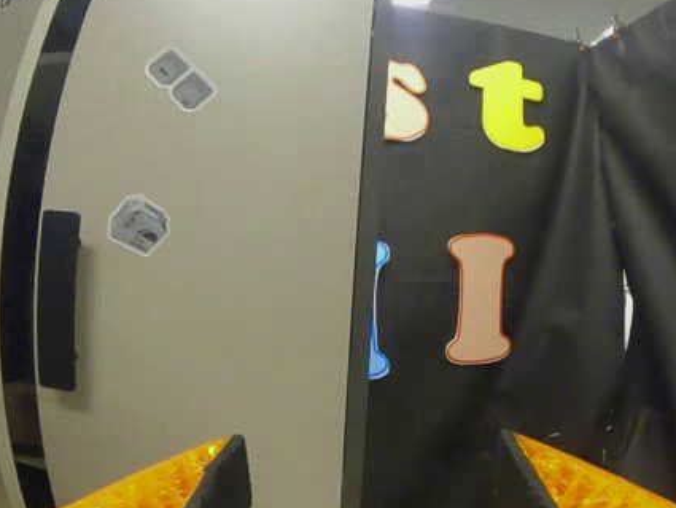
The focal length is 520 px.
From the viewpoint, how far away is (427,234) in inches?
39.94

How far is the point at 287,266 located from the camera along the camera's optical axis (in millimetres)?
339

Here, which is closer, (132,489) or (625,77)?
(132,489)

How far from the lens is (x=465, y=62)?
43.81 inches

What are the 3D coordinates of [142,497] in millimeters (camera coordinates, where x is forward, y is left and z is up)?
(105, 49, -68)

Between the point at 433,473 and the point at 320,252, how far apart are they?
0.853 meters

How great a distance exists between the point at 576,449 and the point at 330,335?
0.924 meters

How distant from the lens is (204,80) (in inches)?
13.48

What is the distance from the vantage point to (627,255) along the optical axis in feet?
3.178

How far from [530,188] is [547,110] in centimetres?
24.6

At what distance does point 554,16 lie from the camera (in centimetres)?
116.6

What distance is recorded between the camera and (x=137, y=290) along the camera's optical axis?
0.325 m

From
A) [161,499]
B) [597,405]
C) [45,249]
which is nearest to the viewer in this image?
[161,499]

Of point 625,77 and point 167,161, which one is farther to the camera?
point 625,77

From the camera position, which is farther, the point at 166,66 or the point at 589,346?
the point at 589,346

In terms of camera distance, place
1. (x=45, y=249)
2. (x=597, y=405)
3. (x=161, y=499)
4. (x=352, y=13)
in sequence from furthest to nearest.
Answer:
1. (x=597, y=405)
2. (x=352, y=13)
3. (x=45, y=249)
4. (x=161, y=499)

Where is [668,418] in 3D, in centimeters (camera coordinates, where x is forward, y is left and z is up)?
(77.1, -61.9, -36.6)

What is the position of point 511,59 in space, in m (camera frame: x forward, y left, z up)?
(1.128, -0.427, 0.548)

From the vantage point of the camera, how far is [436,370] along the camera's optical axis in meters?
0.988

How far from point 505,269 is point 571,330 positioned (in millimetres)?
219

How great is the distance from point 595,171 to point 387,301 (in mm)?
609

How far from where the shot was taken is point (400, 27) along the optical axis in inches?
44.20

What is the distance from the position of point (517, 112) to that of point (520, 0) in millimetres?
412
